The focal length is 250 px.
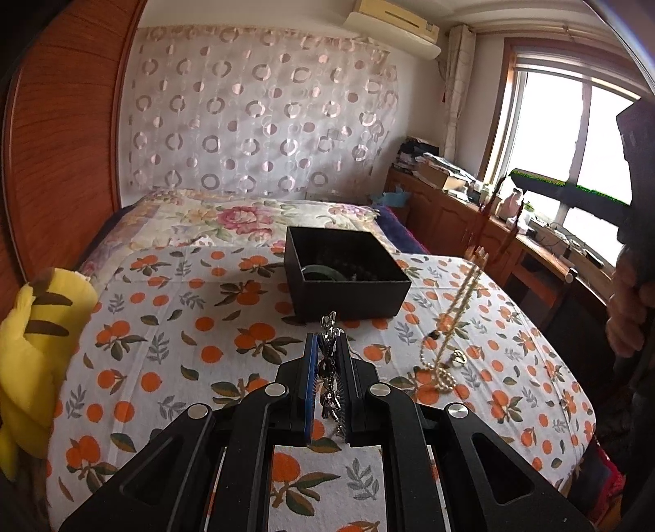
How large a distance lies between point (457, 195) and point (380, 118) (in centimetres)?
98.5

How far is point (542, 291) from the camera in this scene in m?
0.945

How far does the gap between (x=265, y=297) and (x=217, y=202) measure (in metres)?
1.133

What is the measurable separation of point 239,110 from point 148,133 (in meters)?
0.778

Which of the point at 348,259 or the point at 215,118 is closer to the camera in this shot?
the point at 348,259

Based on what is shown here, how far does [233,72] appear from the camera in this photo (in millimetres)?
1344

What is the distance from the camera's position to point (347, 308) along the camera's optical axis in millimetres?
275

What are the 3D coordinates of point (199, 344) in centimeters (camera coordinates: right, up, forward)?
(-12.5, -6.5, 21.8)

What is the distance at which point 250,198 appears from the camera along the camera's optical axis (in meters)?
1.317

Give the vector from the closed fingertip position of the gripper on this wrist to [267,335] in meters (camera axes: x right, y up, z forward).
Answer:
(-0.061, -0.023, 0.117)

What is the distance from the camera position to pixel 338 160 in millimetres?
2027

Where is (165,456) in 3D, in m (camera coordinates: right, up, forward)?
(-0.045, -0.050, 0.046)

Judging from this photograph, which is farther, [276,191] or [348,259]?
[276,191]

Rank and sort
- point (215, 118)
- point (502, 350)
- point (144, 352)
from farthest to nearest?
point (215, 118)
point (502, 350)
point (144, 352)

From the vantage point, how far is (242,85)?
1.433 metres

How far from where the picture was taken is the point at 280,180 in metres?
2.014

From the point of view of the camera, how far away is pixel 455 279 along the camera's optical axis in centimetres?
42.8

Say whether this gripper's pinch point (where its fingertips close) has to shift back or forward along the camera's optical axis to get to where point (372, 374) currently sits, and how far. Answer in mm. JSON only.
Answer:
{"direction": "back", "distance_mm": 40}

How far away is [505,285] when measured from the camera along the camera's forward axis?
1.181 metres

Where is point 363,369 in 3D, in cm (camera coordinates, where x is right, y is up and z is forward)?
(1.4, -3.5, 9.3)

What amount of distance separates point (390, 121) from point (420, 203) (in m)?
0.839

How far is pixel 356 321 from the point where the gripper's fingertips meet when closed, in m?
0.166

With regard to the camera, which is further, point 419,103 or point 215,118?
point 419,103

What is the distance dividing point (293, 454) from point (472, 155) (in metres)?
2.330

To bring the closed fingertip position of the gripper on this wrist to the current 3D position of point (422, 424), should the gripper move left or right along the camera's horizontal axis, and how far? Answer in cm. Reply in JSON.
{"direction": "right", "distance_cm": 3.0}

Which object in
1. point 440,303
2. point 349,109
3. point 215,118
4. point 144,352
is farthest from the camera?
point 349,109

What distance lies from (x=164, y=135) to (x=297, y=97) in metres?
1.113
